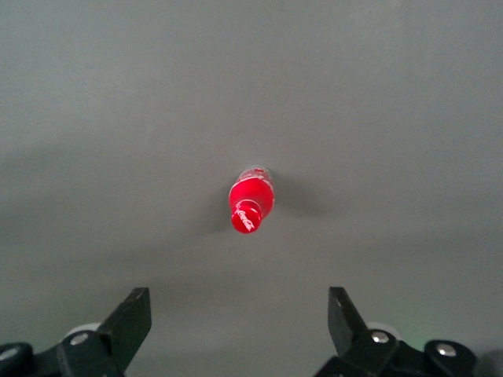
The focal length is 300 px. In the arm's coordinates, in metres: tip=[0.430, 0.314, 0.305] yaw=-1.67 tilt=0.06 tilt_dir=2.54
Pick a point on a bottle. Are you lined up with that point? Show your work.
Bottle: at (252, 192)
Where the gripper would land: (249, 219)
Gap right in the picture ≈ 0.002 m
Gap up in the picture ≈ 0.018 m
Picture right, in the arm's axes = (cos(yaw), sin(yaw)) = (cos(-1.67), sin(-1.67)) = (-0.099, -0.995)
Picture up, in the arm's axes = (-sin(yaw), cos(yaw)) = (0.995, -0.099)
Move = gap right × picture right + gap up × picture up = 0.002 × (-0.099, -0.995) + 0.018 × (0.995, -0.099) = (0.018, -0.004) m
Target = tip + move = (0.430, 0.314) + (0.018, -0.004) = (0.448, 0.310) m
Distance to move = √(0.018² + (-0.004)²) = 0.018 m
Lined up (within 0.02 m)? 0.018 < 0.02, so yes
